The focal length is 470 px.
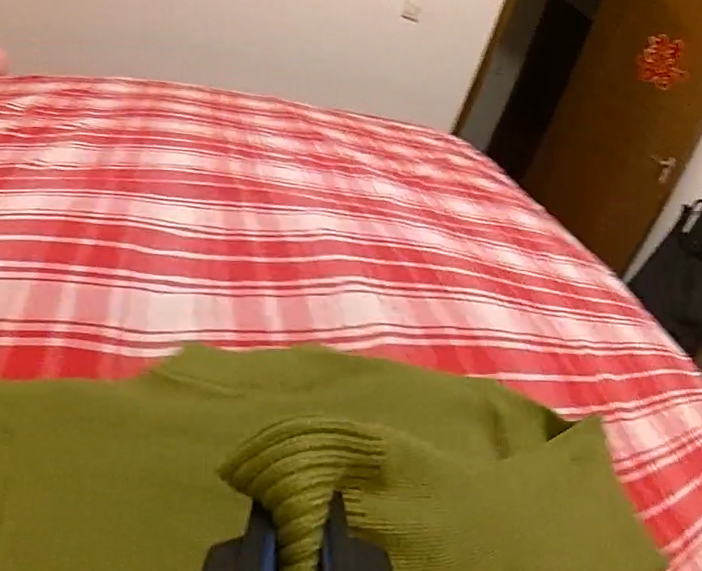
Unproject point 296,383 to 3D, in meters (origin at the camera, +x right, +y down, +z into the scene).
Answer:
(-0.035, 0.063, 0.295)

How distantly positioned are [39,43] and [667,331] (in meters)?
2.683

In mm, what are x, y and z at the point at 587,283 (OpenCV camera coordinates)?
(403, -21, 731)

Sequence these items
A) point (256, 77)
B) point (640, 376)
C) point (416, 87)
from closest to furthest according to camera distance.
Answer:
point (640, 376) → point (256, 77) → point (416, 87)

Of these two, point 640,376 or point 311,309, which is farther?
point 640,376

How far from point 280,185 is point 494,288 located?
0.295 metres

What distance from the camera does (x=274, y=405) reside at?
10.68 inches

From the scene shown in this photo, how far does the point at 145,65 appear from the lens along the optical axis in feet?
4.962

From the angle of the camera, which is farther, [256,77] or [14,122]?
[256,77]

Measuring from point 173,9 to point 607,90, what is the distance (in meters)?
2.153

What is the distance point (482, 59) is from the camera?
2064 millimetres

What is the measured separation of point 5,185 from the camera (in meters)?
0.403

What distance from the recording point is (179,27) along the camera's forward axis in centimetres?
148.3

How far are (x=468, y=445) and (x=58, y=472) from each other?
0.248 meters

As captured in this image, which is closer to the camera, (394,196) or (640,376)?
(640,376)

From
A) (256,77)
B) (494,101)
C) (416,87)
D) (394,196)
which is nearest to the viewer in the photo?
(394,196)

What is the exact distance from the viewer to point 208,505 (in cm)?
19.8

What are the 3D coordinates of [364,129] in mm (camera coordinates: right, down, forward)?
(40, -385, 1112)

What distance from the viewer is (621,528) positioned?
260 millimetres

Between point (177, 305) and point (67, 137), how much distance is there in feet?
1.371

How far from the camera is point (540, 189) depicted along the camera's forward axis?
8.488 ft

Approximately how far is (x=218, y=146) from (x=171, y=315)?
42.1 centimetres

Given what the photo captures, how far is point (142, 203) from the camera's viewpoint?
1.475 feet
